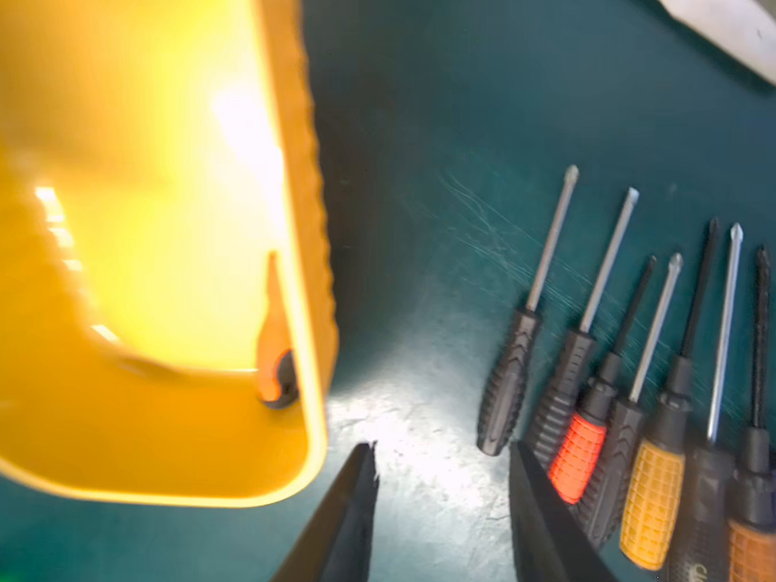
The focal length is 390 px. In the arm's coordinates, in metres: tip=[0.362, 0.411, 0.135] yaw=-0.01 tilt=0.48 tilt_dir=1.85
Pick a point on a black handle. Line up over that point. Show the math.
Black handle: at (550, 423)
Going straight down, the gripper lands at: (463, 360)
Error right in the picture ≈ 0.044 m
Error up in the picture ≈ -0.025 m
Picture right, in the arm's axes = (cos(yaw), sin(yaw)) = (cos(-0.01), sin(-0.01)) = (1.000, -0.010)
Picture up, in the arm's axes = (-sin(yaw), cos(yaw)) = (0.010, 1.000)
Move = error right * picture right + error up * picture up = 0.044 * (1.000, -0.010) + (-0.025) * (0.010, 1.000) = (0.044, -0.025) m
New position = tip + move = (0.362, 0.411) + (0.044, -0.025) = (0.406, 0.386) m
Length of the move = sqrt(0.044^2 + (-0.025)^2) = 0.051 m
Lined up before moving (within 0.02 m)? 0.051 >= 0.02, so no
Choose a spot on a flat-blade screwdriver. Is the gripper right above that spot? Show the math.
Flat-blade screwdriver: at (504, 394)
Going straight down, the gripper lands at: (463, 360)
Error right in the picture ≈ 0.021 m
Error up in the picture ≈ -0.013 m
Picture right, in the arm's axes = (cos(yaw), sin(yaw)) = (cos(-0.01), sin(-0.01)) = (1.000, -0.010)
Picture up, in the arm's axes = (-sin(yaw), cos(yaw)) = (0.010, 1.000)
Move = error right * picture right + error up * picture up = 0.021 * (1.000, -0.010) + (-0.013) * (0.010, 1.000) = (0.021, -0.013) m
New position = tip + move = (0.362, 0.411) + (0.021, -0.013) = (0.383, 0.398) m
Length of the move = sqrt(0.021^2 + (-0.013)^2) = 0.025 m
Lined up (within 0.02 m)? 0.025 >= 0.02, so no
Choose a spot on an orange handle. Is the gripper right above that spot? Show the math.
Orange handle: at (573, 466)
Going straight down, the gripper lands at: (463, 360)
Error right in the picture ≈ 0.055 m
Error up in the picture ≈ -0.043 m
Picture right, in the arm's axes = (cos(yaw), sin(yaw)) = (cos(-0.01), sin(-0.01)) = (1.000, -0.010)
Picture up, in the arm's axes = (-sin(yaw), cos(yaw)) = (0.010, 1.000)
Move = error right * picture right + error up * picture up = 0.055 * (1.000, -0.010) + (-0.043) * (0.010, 1.000) = (0.055, -0.044) m
New position = tip + move = (0.362, 0.411) + (0.055, -0.044) = (0.417, 0.367) m
Length of the move = sqrt(0.055^2 + (-0.044)^2) = 0.070 m
Lined up (within 0.02 m)? 0.070 >= 0.02, so no
